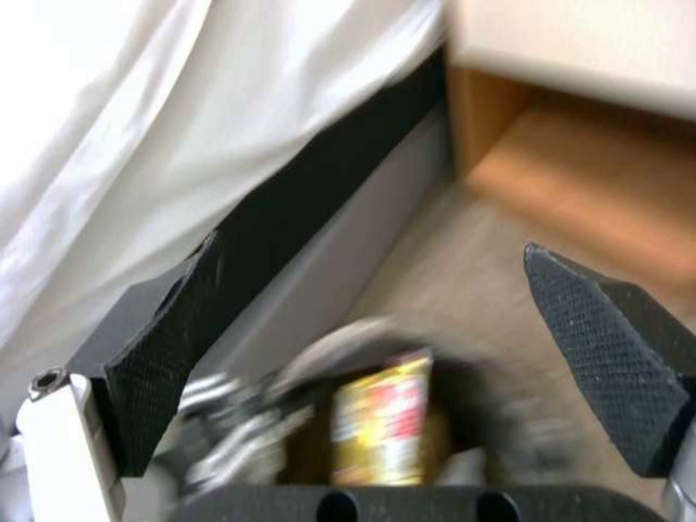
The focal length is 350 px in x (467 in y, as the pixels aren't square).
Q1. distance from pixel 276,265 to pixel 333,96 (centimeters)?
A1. 22.5 cm

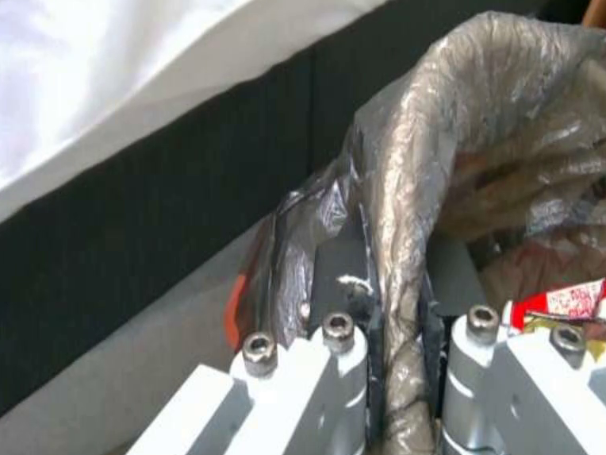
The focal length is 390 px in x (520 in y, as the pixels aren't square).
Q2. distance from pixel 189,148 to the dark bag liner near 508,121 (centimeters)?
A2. 18.3 cm

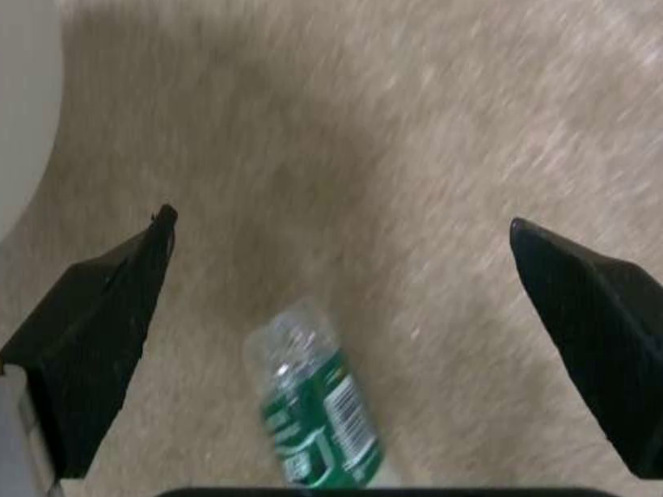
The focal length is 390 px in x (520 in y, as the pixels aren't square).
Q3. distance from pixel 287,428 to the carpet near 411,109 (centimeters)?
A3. 15.0 cm

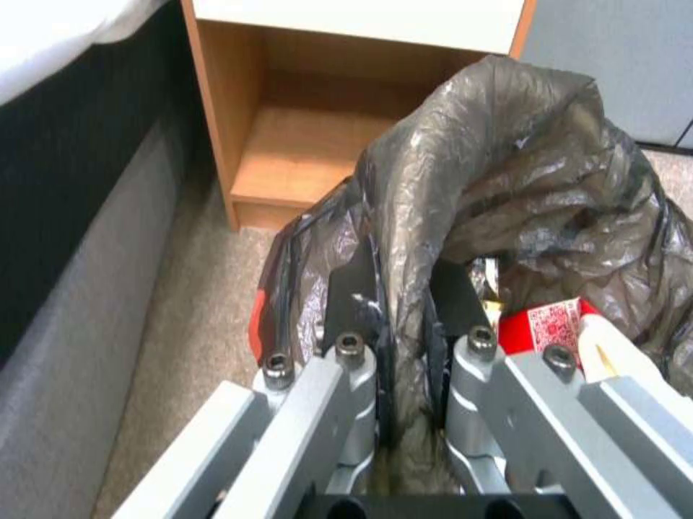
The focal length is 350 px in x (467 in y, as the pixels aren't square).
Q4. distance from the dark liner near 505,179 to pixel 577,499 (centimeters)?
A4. 14.6 cm

